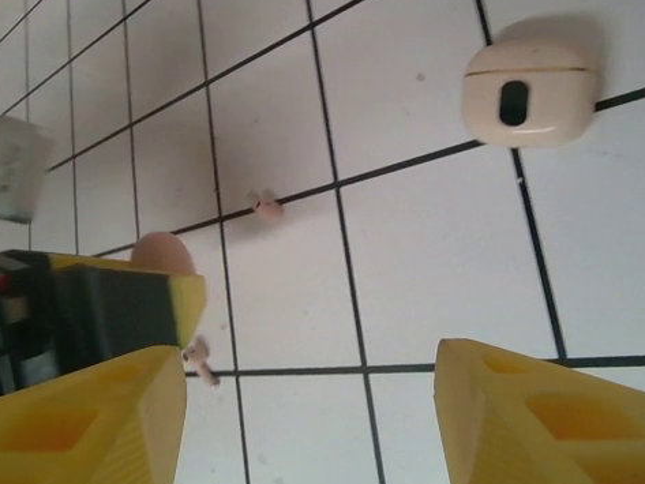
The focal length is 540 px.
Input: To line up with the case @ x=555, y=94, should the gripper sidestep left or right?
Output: right
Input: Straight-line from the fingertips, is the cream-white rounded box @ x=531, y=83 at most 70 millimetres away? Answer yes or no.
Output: No
